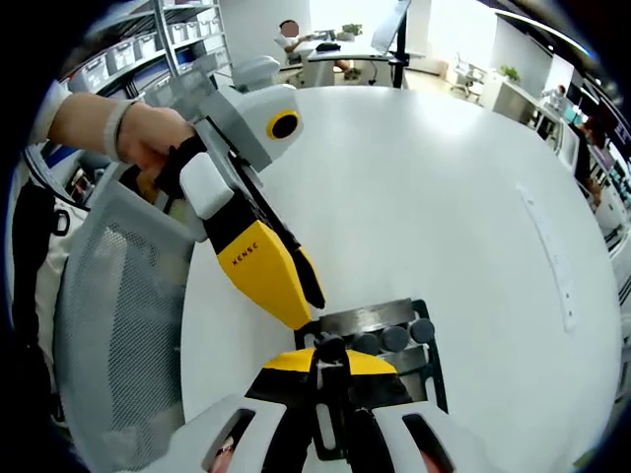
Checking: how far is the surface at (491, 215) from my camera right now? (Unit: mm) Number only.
250

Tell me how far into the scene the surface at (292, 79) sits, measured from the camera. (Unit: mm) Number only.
2442

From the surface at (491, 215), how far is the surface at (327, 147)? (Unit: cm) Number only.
29.4

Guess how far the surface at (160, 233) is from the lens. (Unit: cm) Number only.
21.7

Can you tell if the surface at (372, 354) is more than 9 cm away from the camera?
Yes

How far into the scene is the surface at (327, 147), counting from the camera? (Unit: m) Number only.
0.327

